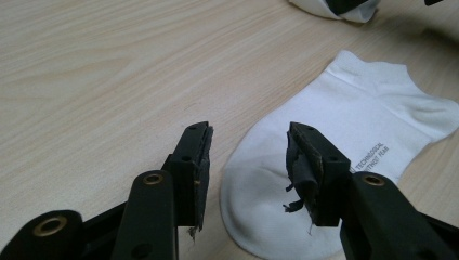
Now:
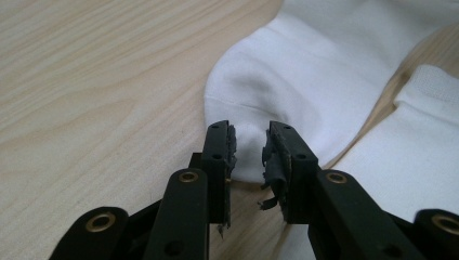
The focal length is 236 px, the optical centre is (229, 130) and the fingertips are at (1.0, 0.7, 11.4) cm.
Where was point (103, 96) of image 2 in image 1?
[104, 55]
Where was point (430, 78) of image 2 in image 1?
[345, 58]
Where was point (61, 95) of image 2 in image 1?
[70, 51]
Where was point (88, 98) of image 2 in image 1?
[92, 55]
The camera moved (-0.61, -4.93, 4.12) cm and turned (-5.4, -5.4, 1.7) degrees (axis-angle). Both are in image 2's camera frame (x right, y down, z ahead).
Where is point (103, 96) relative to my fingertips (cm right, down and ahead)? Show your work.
Match in image 1: (104, 55)
Lens distortion: small
Corrected for the turn = (104, 55) rotated by (5.4, 5.4, -1.7) degrees = (125, 37)
Disparity in y = 37 − 96 = -59 px
Pixels from centre = 37 − 130 = -93 px
Depth = (focal length × move down − pixels from centre × move ahead) / disparity = (236 × (-4.93) − (-93) × 4.12) / (-59) = (-1163.48 − (-383.16)) / (-59) = -780.32 / (-59) = 13.2 cm
Right of the camera = (x − centre x) × depth / focal length = (103 − 229) × 13.2 / 236 = -7.0 cm
Down from the camera = (y − centre y) × depth / focal length = (96 − 130) × 13.2 / 236 = -1.9 cm
From the fingertips = (right, down, depth) − fingertips = (-7.0, -1.9, 13.2) − (1.0, 0.7, 11.4) = (-8.0, -2.6, 1.8) cm
Is that point where the fingertips would close? no
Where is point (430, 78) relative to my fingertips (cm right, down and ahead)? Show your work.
Match in image 1: (345, 58)
Lens distortion: small
Corrected for the turn = (345, 58) rotated by (5.4, 5.4, -1.7) degrees = (376, 24)
Disparity in x = 376 − 430 = -54 px
Pixels from centre = 376 − 229 = 147 px
Depth = (focal length × move right − pixels from centre × move ahead) / disparity = (236 × (-0.61) − 147 × 4.12) / (-54) = (-143.96 − 605.64) / (-54) = -749.6 / (-54) = 13.9 cm
Right of the camera ≈ 12.0 cm
Down from the camera ≈ -3.1 cm
From the fingertips = (right, down, depth) − fingertips = (12.0, -3.1, 13.9) − (1.0, 0.7, 11.4) = (11.0, -3.8, 2.5) cm
Is that point where the fingertips would close? no
